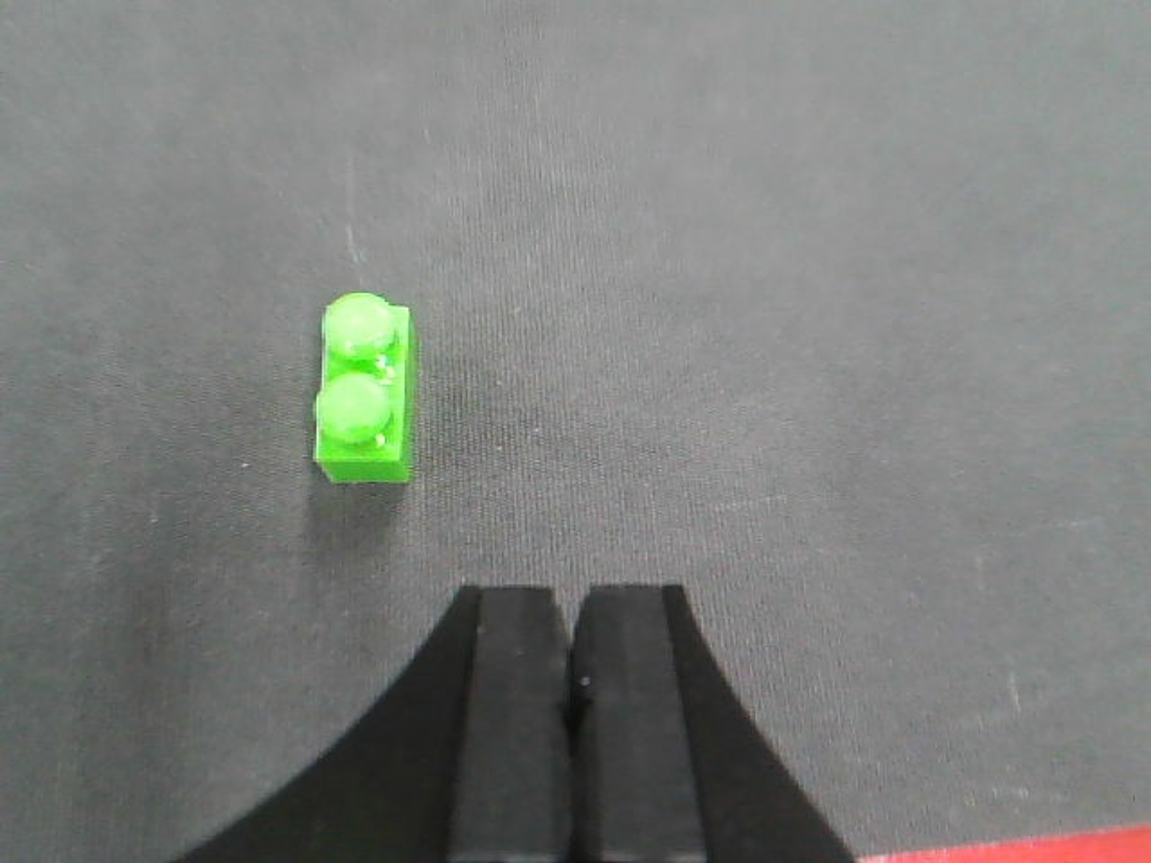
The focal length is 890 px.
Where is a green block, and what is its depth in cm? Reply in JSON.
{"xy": [365, 403], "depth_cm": 31.0}
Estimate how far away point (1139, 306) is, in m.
0.407
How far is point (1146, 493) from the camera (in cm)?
37.6
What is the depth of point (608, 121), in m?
0.419
